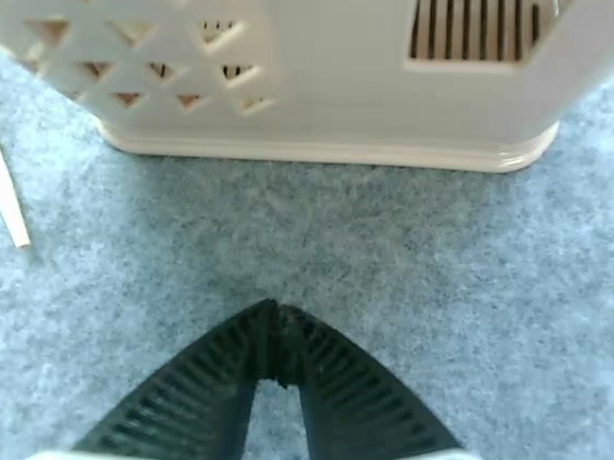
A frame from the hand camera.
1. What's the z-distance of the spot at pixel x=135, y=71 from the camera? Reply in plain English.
The depth of the spot at pixel x=135, y=71 is 10.7cm.
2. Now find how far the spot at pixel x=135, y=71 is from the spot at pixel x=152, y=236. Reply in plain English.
The spot at pixel x=135, y=71 lies at a distance from the spot at pixel x=152, y=236 of about 5.8cm.
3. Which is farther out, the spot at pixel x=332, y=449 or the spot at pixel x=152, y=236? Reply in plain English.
Of the spot at pixel x=332, y=449 and the spot at pixel x=152, y=236, the one farther from the camera is the spot at pixel x=152, y=236.
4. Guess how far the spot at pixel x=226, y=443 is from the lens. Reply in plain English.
The camera is separated from the spot at pixel x=226, y=443 by 8.4cm.
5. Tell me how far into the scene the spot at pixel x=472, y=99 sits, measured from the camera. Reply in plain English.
The camera sees the spot at pixel x=472, y=99 at a depth of 10.5cm.
